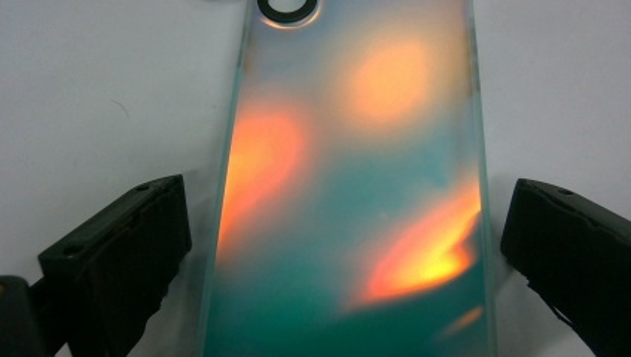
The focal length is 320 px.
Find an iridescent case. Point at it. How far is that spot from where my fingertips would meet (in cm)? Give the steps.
Where the fingertips would meet: at (343, 200), depth ≈ 11.4 cm
Iridescent case: at (347, 277), depth ≈ 8.2 cm
Forward = object depth - fingertip depth = 8.2 - 11.4 = -3.2 cm
Right of the fingertips ≈ -0.1 cm
Down from the fingertips ≈ 1.8 cm
Distance = √(forward² + right² + down²) = √((-3.2)² + (-0.1)² + 1.8²) = 3.7 cm
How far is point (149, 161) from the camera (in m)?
0.10
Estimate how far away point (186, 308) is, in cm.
8.2
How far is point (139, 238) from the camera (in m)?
0.07
